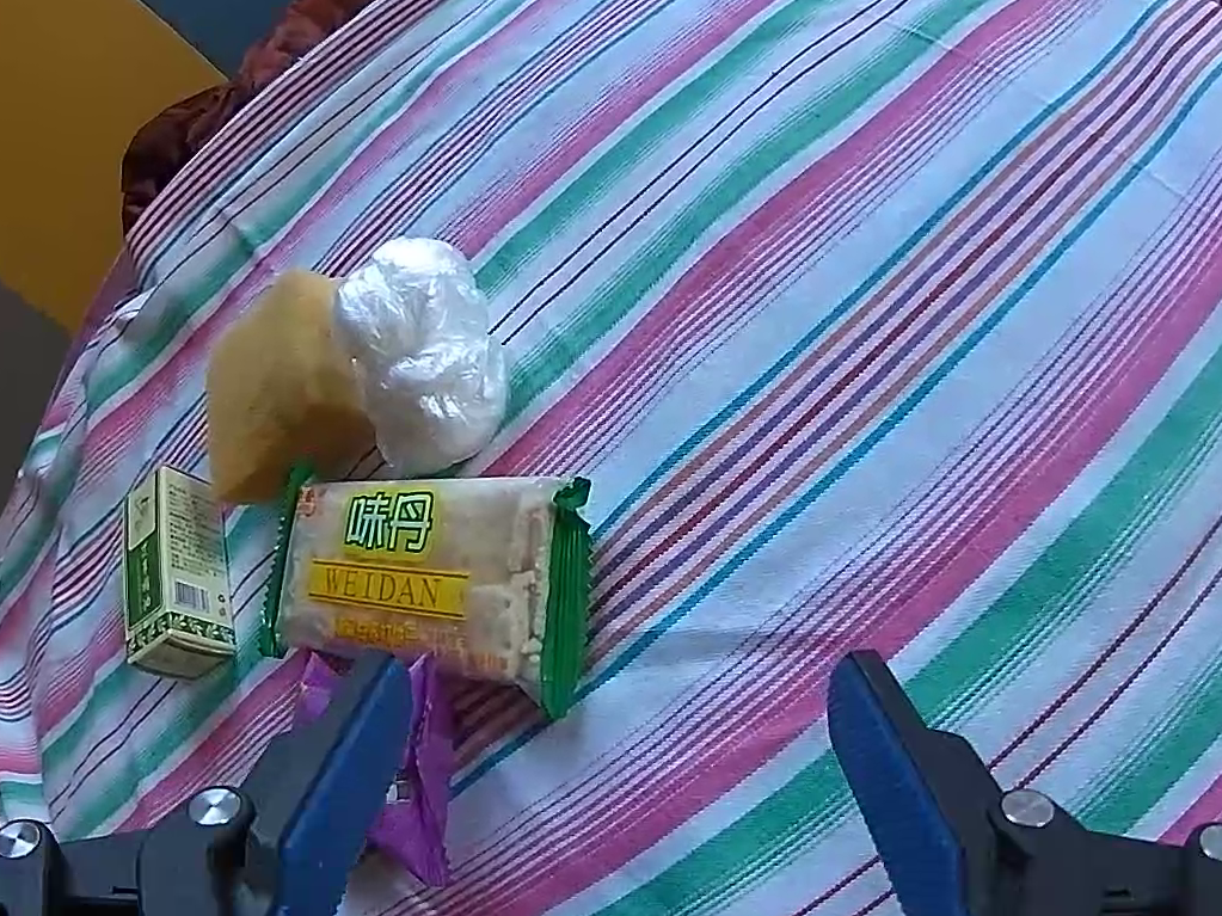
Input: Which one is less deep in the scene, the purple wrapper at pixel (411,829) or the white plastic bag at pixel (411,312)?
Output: purple wrapper
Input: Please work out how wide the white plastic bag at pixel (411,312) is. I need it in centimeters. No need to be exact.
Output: 4
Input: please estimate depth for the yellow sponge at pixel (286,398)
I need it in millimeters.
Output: 207
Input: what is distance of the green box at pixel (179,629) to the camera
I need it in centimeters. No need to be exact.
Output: 21
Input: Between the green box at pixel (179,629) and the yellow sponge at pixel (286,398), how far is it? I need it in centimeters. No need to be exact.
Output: 9
